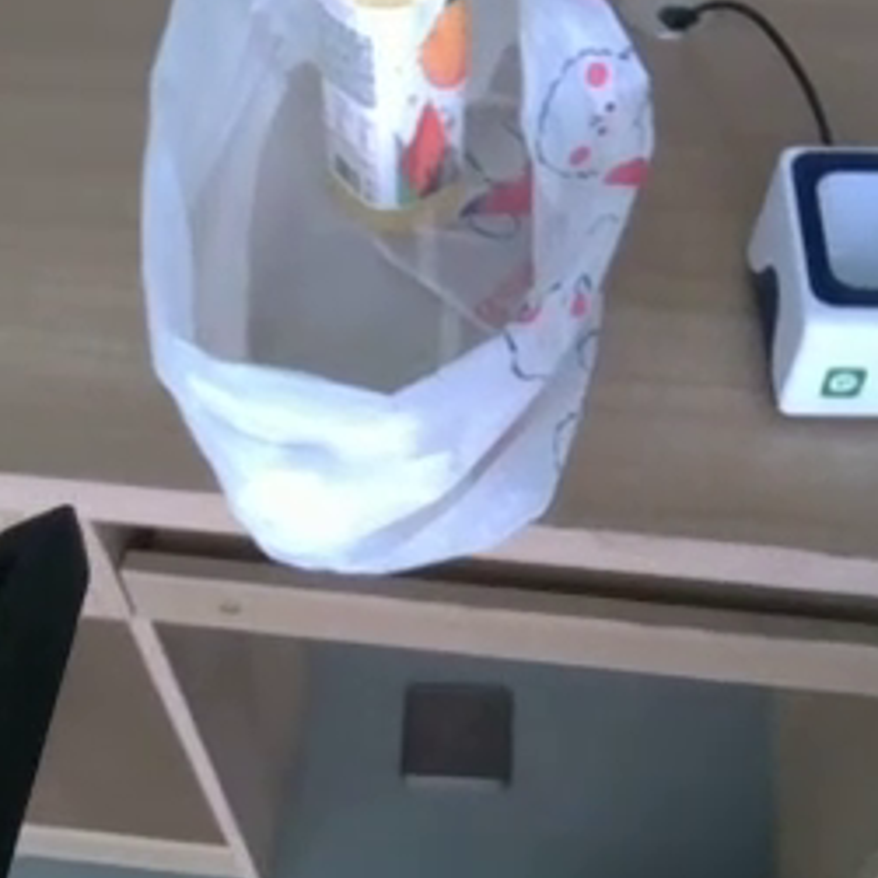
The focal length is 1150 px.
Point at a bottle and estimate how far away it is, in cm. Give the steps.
Position in the image: (383, 113)
Edges: (323, 83), (463, 83)
Apparent span = 463 - 323 = 140 px
Physical span ≈ 6.5 cm
Depth = focal length * physical span / apparent span = 1150 * 6.5 / 140 = 53.4 cm
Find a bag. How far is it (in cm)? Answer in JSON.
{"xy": [372, 358], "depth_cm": 53.3}
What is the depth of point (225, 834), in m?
1.023
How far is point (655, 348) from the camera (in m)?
0.541
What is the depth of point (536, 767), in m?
1.195
